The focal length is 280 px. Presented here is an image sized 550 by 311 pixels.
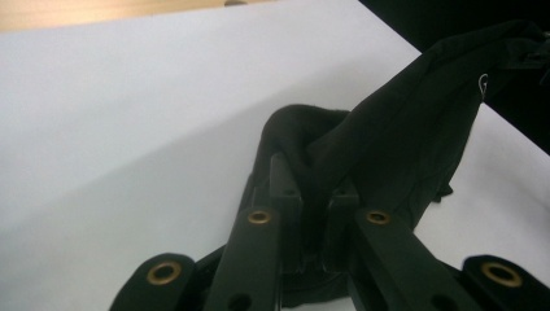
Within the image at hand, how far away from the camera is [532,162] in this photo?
417 mm

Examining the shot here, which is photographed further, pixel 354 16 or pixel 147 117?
pixel 354 16

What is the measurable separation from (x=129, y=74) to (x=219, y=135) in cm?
10.3

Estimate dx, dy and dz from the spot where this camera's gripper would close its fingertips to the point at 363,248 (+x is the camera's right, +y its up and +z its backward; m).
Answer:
(0.011, -0.014, 0.049)

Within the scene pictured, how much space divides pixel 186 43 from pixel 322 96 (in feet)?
0.55

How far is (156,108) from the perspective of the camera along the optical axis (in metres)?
0.25

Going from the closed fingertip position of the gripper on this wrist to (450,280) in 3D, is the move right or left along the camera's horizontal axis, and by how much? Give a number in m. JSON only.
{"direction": "right", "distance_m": 0.023}

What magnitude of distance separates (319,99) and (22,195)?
0.28 meters

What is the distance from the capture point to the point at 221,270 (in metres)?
0.06

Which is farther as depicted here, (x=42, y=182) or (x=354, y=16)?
(x=354, y=16)

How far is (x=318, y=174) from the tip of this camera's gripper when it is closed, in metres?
0.02

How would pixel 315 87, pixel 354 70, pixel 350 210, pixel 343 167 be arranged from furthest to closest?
pixel 354 70 > pixel 315 87 > pixel 343 167 > pixel 350 210

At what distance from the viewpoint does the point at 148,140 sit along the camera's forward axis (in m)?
0.23

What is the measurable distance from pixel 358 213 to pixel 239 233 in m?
0.03

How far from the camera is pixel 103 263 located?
17.2cm

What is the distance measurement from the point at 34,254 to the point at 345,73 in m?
0.37

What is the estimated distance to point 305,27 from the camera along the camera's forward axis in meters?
0.42

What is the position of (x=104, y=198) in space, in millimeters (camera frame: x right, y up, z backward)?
(-118, -30, -193)

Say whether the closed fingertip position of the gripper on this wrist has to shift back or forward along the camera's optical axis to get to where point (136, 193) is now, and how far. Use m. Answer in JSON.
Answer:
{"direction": "forward", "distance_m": 0.089}

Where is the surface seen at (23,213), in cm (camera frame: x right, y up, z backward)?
(-15.6, -3.6, -17.3)

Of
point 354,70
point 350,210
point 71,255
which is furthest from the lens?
point 354,70

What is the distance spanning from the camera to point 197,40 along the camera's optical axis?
12.56 inches

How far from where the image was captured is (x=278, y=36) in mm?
378

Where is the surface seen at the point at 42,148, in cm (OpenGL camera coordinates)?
(-16.5, 0.5, -19.8)

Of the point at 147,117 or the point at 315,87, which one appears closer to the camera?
the point at 147,117

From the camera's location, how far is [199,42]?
0.32 meters

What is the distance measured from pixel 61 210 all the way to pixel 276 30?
1.063ft
